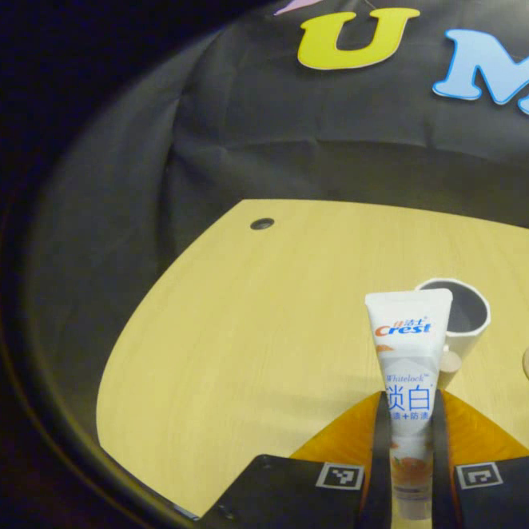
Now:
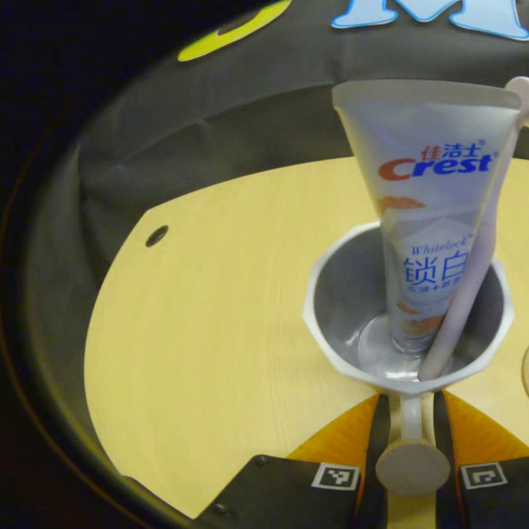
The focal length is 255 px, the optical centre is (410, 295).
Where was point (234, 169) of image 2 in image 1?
[331, 197]
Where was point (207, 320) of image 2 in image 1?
[322, 294]
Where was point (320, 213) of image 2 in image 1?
[406, 249]
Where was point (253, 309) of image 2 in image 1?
[362, 295]
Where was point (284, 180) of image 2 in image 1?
[376, 219]
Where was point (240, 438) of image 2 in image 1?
[335, 368]
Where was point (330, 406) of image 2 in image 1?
hidden
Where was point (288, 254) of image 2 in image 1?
[386, 269]
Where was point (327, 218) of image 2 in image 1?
[411, 254]
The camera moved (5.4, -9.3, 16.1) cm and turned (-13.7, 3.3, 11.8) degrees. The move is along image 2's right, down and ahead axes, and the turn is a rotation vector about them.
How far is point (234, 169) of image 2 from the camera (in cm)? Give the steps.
In image 1: (331, 197)
Lens distortion: too large to triangulate
Estimated depth ≈ 41.5 cm
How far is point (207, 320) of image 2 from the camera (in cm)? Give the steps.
In image 1: (322, 294)
Lens distortion: too large to triangulate
Estimated depth ≈ 21.6 cm
